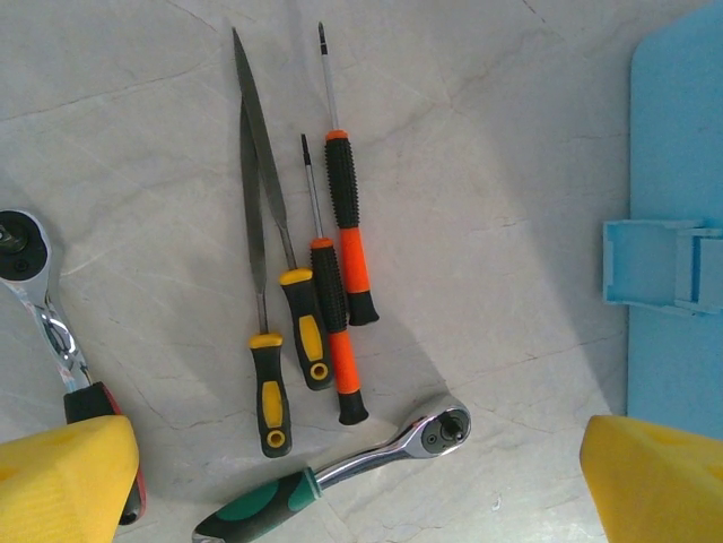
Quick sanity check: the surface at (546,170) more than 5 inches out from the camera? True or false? true
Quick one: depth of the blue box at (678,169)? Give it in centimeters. 22 centimeters
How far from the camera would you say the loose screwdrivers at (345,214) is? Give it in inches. 8 inches
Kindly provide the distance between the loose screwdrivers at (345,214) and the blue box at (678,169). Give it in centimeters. 17 centimeters
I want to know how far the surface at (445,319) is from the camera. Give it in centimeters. 24 centimeters
